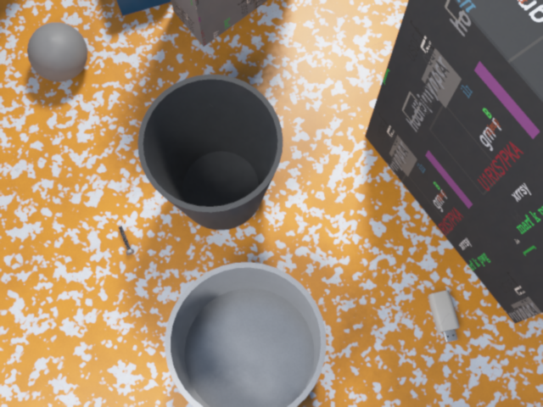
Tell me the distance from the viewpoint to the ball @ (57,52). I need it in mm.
546 mm
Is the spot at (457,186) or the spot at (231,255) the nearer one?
the spot at (457,186)
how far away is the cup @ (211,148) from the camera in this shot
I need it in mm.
559 mm
